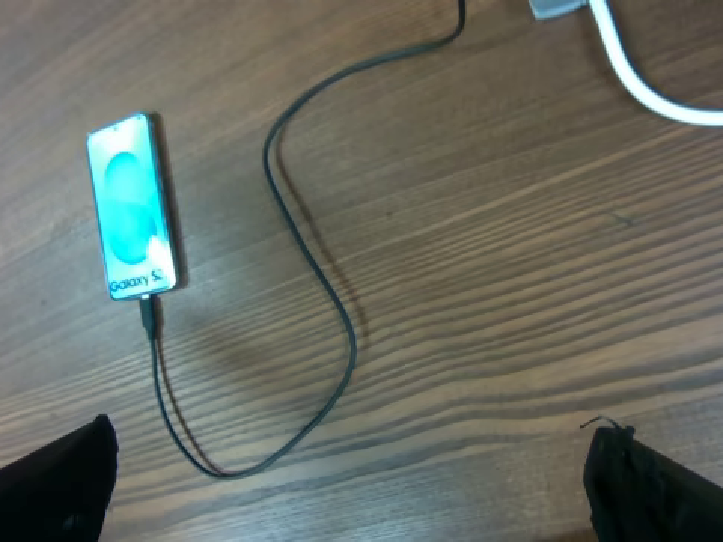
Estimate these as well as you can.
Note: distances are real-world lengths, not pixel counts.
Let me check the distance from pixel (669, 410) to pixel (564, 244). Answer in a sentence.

The actual distance between pixel (669, 410) and pixel (564, 244) is close to 11.1 cm.

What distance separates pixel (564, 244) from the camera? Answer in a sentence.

Along the camera's viewing axis, pixel (564, 244) is 30.0 cm out.

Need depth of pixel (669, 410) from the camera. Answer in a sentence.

The distance between the lens and pixel (669, 410) is 28.1 cm.

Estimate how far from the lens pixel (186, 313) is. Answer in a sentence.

Looking through the camera, pixel (186, 313) is about 38.6 cm away.

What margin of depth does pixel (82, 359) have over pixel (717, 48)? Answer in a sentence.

From the camera, pixel (82, 359) is more distant than pixel (717, 48) by 14.4 cm.

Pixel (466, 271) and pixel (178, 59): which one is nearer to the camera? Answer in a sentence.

Between pixel (466, 271) and pixel (178, 59), the lens is nearest to pixel (466, 271).

